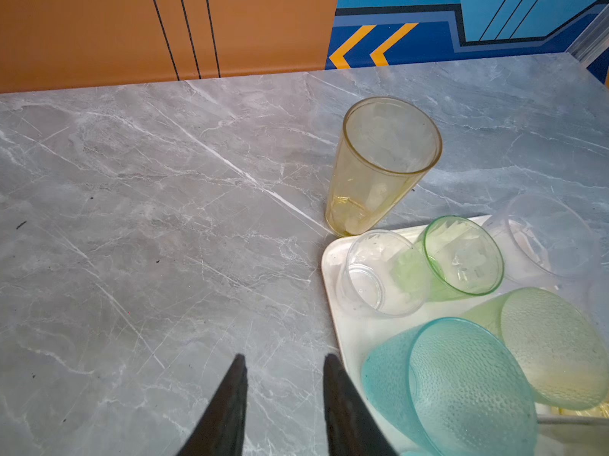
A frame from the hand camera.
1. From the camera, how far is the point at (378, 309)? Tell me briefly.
About 278 mm from the camera.
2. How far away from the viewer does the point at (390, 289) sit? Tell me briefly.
Maybe 286 mm.
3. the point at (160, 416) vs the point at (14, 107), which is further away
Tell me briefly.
Probably the point at (14, 107).
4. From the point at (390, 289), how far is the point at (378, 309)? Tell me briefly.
Close to 24 mm.
